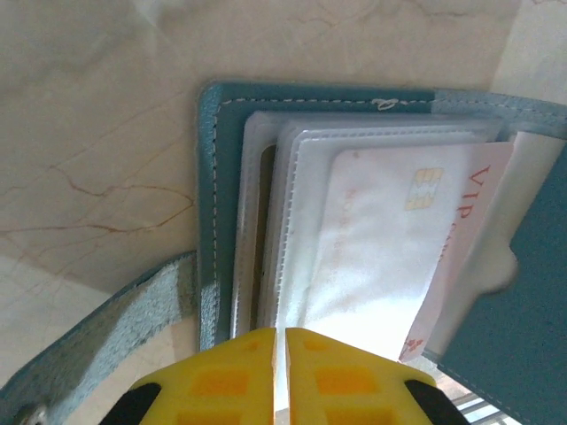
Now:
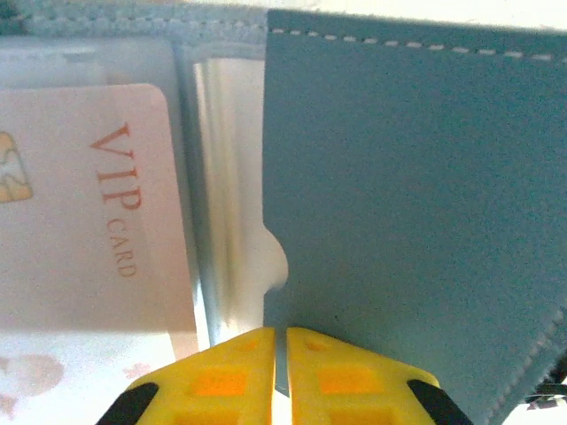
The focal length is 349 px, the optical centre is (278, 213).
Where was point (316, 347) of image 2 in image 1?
moved
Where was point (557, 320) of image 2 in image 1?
out of view
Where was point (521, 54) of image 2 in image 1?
out of view
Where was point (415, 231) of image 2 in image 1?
out of view
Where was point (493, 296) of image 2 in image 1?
out of view
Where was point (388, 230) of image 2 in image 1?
out of view
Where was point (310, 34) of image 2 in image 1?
out of view
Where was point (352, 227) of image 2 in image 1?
out of view
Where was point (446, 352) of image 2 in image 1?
out of view
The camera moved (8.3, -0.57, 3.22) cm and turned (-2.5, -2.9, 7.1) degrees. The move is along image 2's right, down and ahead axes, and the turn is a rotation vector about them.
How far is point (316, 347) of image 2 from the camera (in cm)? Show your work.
Same point in image 1: it moved, so can't triangulate
Estimated depth ≈ 7.7 cm
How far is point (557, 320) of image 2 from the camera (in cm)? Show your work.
Same point in image 1: out of view, so can't triangulate
Estimated depth ≈ 5.9 cm
